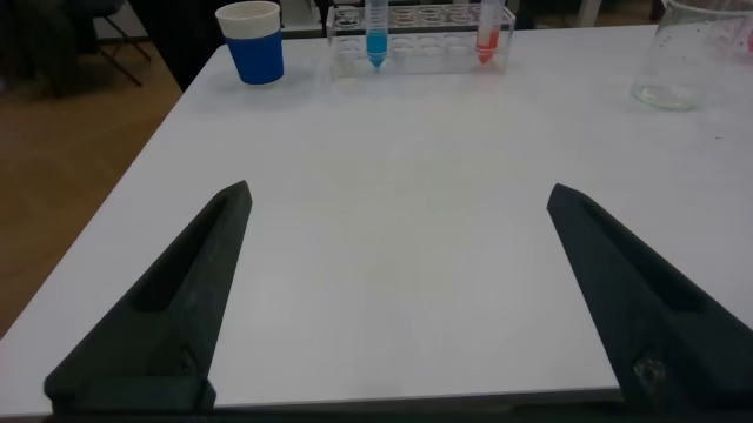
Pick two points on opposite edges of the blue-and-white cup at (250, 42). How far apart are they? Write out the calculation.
Actual size ~ 6.4 cm
Edge pixels: (228, 44), (281, 40)
Size in the image = sqrt((281 - 228)**2 + (44 - 40)**2) = 53 px
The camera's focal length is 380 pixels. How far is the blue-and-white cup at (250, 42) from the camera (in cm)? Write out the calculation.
Depth = focal length * actual size / size in the image = 380 * 6.4 / 53 = 45.9 cm
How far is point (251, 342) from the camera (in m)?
0.236
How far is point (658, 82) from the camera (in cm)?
41.9
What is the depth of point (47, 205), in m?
1.430
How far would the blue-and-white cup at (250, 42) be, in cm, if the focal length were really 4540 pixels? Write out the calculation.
Depth = focal length * actual size / size in the image = 4540 * 6.4 / 53 = 548.2 cm
